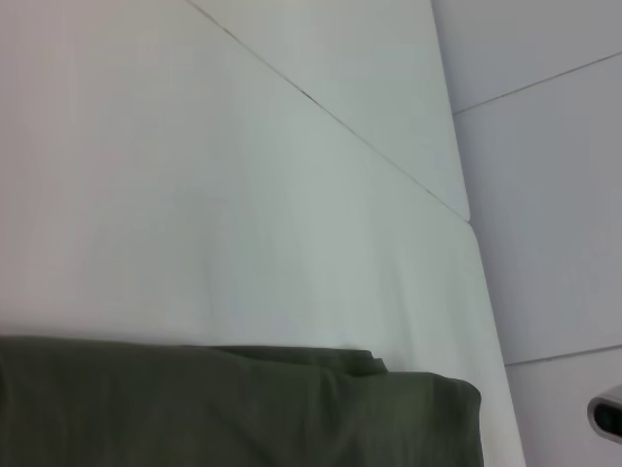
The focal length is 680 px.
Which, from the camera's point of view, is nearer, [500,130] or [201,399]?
[201,399]

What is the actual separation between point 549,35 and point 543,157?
179 mm

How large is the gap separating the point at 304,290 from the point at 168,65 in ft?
0.577

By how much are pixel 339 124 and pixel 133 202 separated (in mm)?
315

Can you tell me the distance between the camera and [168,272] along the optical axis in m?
0.353

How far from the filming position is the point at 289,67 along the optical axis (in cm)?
55.9

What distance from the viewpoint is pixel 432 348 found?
0.688 m

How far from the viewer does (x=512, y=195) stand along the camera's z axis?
0.978m

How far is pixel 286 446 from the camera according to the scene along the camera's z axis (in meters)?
0.407

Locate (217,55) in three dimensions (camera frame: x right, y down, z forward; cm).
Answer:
(-6.3, -11.9, 46.1)

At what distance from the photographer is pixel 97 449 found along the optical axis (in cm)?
25.8

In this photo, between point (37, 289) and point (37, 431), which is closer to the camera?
point (37, 431)

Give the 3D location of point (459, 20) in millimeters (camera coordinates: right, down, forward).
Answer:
(227, -326, 1069)

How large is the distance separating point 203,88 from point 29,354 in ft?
0.800

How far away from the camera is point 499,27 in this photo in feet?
3.391

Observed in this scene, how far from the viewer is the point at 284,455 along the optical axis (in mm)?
403

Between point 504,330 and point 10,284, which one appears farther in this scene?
point 504,330
